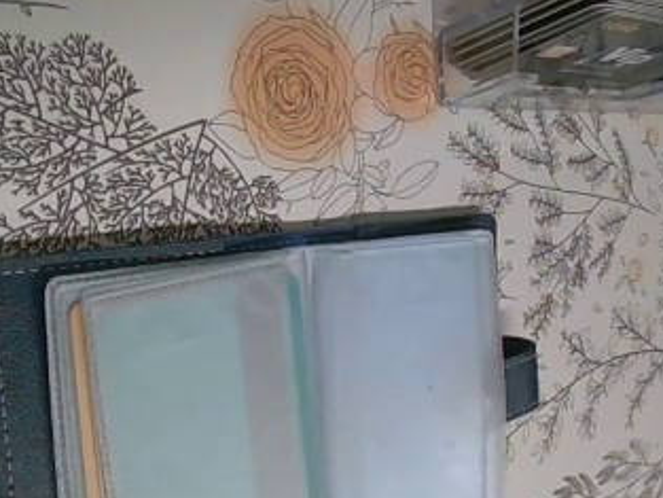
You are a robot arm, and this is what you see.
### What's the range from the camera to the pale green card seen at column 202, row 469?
19.8 centimeters

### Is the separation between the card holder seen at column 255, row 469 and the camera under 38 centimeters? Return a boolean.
true

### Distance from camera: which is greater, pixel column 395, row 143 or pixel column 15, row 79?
pixel column 395, row 143

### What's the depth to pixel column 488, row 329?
25.3 centimeters

